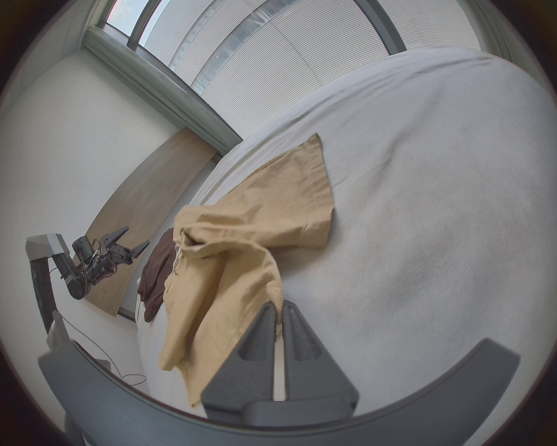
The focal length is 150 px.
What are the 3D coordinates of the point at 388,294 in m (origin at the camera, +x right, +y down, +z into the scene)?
(0.068, 0.043, 0.074)

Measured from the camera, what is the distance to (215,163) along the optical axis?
130.4 cm

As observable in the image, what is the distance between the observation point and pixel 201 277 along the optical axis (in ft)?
0.612

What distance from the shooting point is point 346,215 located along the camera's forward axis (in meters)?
0.128

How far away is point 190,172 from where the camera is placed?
1.068 m

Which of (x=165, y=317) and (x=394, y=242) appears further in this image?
(x=165, y=317)

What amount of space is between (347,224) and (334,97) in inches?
18.85

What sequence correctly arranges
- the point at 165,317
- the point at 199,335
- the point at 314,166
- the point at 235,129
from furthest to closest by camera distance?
the point at 235,129
the point at 165,317
the point at 314,166
the point at 199,335

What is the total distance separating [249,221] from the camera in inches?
8.50

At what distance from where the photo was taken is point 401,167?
11.1 centimetres

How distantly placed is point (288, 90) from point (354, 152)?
110.4 centimetres

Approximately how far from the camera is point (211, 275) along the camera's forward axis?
183 millimetres

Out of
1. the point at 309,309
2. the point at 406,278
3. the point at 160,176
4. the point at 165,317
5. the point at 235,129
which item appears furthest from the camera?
the point at 235,129

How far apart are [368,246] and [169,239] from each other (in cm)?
62.2

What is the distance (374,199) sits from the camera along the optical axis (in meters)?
0.115

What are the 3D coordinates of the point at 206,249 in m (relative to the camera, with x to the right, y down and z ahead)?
(-0.093, 0.034, 0.184)

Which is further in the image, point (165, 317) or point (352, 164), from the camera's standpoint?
point (165, 317)

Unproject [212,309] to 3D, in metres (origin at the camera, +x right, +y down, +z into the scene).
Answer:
(-0.078, 0.103, 0.157)

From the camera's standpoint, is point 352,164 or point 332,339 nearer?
point 332,339

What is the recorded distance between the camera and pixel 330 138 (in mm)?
227

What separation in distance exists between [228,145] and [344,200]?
4.459 feet

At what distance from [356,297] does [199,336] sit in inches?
7.11

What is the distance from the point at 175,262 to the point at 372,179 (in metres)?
0.460
